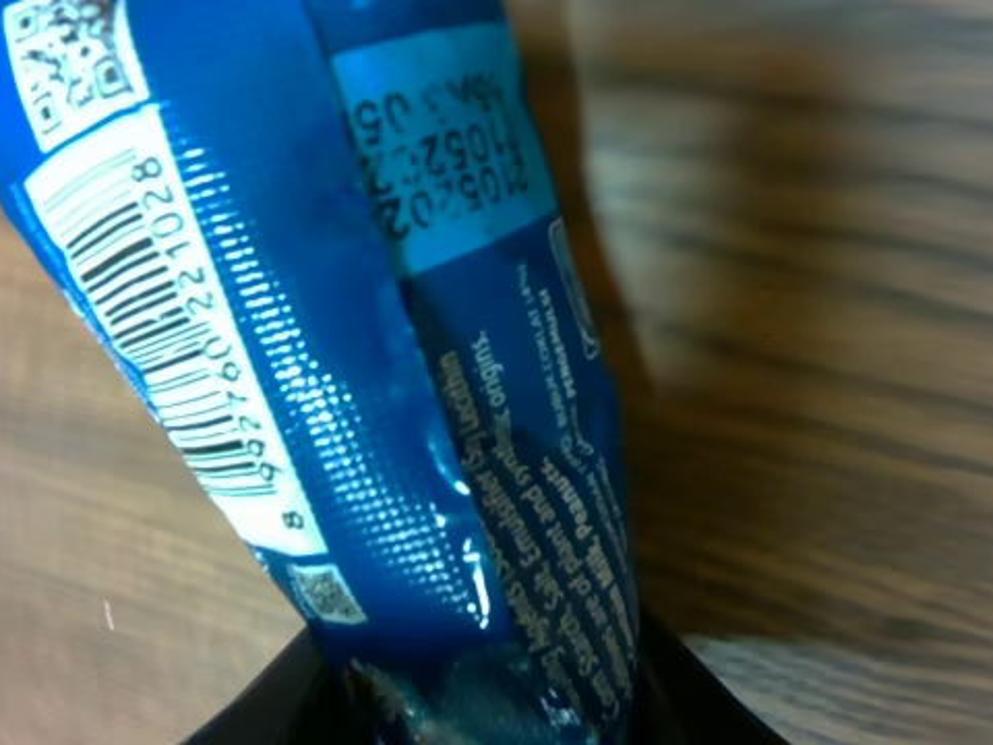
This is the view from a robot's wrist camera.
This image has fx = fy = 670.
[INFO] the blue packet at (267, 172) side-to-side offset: left: 1.6 cm
